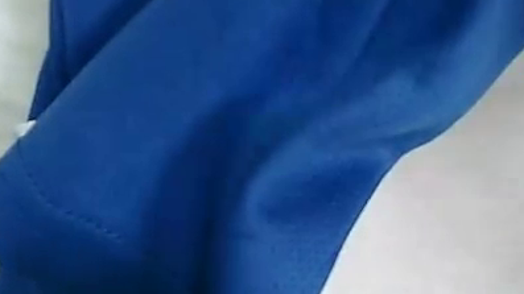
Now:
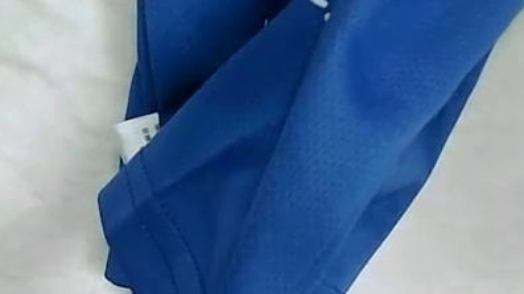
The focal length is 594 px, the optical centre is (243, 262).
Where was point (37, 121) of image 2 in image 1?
out of view
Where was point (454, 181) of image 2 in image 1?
[455, 158]
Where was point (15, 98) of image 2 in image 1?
out of view
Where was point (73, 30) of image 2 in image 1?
out of view
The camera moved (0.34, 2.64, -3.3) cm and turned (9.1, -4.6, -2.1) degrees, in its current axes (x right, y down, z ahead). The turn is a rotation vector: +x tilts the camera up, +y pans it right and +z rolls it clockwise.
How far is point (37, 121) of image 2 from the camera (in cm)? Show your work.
Same point in image 1: out of view, so can't triangulate
Depth ≈ 19.1 cm
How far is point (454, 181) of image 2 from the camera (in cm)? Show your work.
Same point in image 1: (455, 158)
Lens distortion: small
With the camera's turn undone = (455, 158) rotated by (-9.1, 4.6, 2.1) degrees = (509, 260)
Shift in y = 260 - 181 = 79 px
Pixels from centre = 260 - 262 = -2 px
Depth = (focal length · move down - pixels from centre · move ahead) / shift = (594 · 2.64 - (-2) · (-3.3)) / 79 = (1568.16 - 6.6) / 79 = 1561.56 / 79 = 19.8 cm
